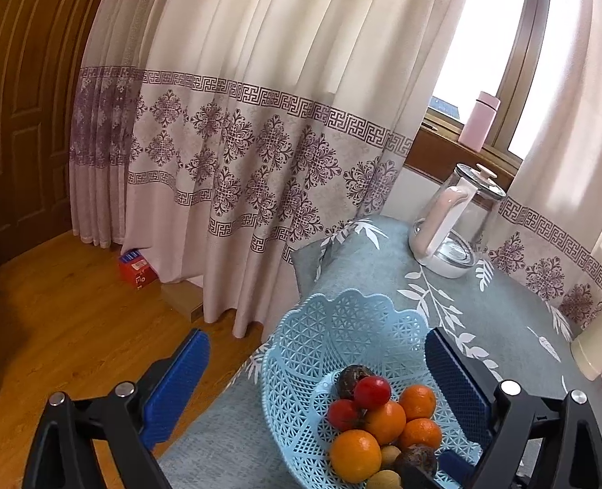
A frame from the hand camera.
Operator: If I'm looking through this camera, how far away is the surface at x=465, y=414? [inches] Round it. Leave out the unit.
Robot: 3
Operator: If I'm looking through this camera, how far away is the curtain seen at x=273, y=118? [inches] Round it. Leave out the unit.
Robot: 26
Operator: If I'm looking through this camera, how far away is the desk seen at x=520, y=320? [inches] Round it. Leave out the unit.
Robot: 16
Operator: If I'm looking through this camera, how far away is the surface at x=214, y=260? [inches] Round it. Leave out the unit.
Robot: 35
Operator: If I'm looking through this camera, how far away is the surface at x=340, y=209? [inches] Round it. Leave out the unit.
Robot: 27
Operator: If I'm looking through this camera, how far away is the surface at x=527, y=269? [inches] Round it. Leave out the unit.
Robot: 22
